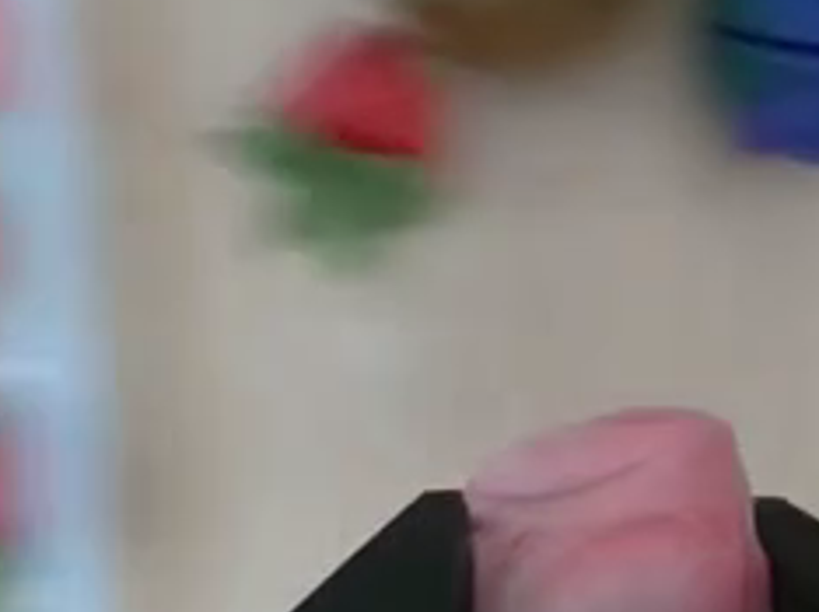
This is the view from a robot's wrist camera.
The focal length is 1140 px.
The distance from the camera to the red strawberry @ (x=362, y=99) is 18.6 centimetres.
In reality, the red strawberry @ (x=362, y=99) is 2.3 centimetres wide.
